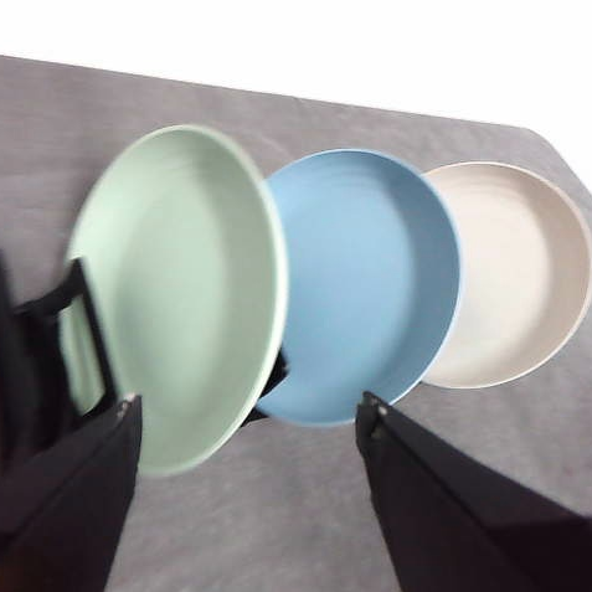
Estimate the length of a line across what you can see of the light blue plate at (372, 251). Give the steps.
Physical size ≈ 17.7 cm
Edges: (355, 407), (368, 152)
Apparent size = √((368 − 355)² + (407 − 152)²) = 255 px
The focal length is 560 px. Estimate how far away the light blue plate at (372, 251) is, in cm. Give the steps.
Distance = focal length × physical size / apparent size = 560 × 17.7 / 255 = 38.9 cm
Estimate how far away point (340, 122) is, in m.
0.739
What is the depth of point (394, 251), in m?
0.386
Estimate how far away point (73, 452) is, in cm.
10.0
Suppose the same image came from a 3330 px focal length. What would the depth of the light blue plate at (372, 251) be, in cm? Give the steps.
Distance = focal length × physical size / apparent size = 3330 × 17.7 / 255 = 231.1 cm
